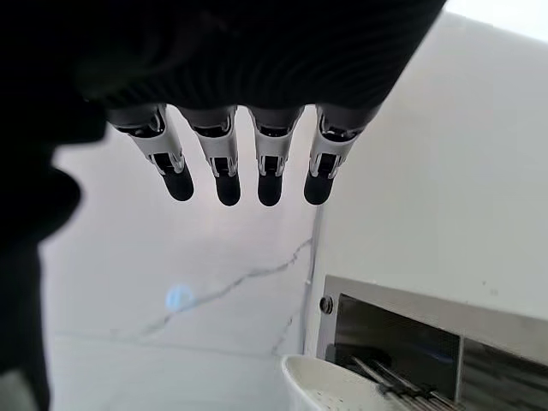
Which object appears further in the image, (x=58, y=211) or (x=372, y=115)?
(x=58, y=211)

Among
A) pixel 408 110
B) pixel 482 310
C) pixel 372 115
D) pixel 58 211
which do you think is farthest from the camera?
pixel 408 110

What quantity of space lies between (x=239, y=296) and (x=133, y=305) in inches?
6.48

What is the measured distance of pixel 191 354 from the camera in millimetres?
424

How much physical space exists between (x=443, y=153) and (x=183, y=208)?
358mm

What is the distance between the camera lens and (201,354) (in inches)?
16.78

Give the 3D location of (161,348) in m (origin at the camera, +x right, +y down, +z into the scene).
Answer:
(-0.155, 0.200, 0.420)

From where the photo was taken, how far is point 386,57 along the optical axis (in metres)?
0.052

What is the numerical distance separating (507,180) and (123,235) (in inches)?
18.33

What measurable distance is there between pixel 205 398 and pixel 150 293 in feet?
0.598

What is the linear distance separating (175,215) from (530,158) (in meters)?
0.415

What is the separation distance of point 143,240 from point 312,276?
0.281 m

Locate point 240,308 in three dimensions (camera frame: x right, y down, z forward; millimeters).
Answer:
(-35, 146, 441)

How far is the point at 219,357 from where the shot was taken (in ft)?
1.405

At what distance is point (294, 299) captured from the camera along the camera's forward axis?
1.481 ft

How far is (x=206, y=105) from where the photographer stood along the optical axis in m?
0.064

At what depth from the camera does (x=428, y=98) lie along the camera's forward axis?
333mm

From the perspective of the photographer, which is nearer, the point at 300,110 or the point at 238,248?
the point at 300,110

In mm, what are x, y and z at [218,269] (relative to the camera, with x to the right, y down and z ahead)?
(-70, 82, 443)

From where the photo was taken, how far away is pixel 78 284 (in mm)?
414

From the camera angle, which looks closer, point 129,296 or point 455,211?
point 455,211

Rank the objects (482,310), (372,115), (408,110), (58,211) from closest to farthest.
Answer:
1. (372,115)
2. (482,310)
3. (58,211)
4. (408,110)

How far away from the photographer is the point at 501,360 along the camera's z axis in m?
0.158
